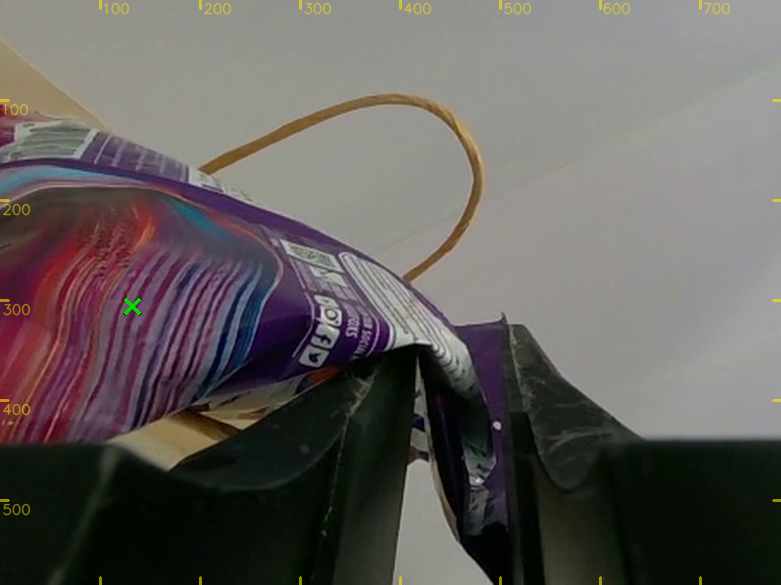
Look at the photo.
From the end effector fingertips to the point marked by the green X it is 66 mm.
